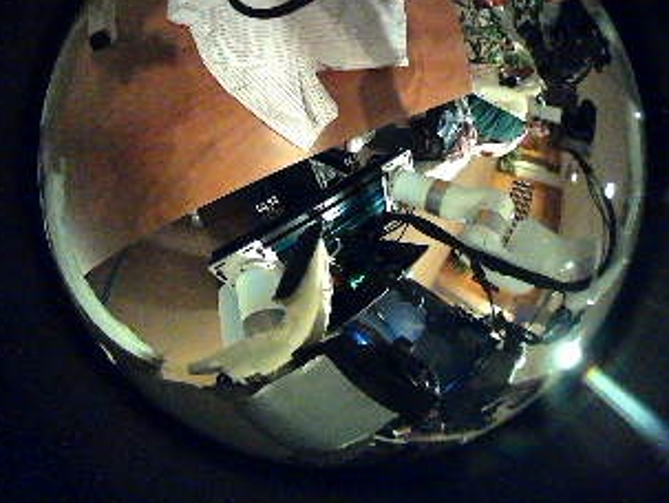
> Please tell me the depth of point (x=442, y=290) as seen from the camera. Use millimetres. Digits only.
4283
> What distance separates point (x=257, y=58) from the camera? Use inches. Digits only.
3.8
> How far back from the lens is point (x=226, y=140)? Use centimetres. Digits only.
16.4
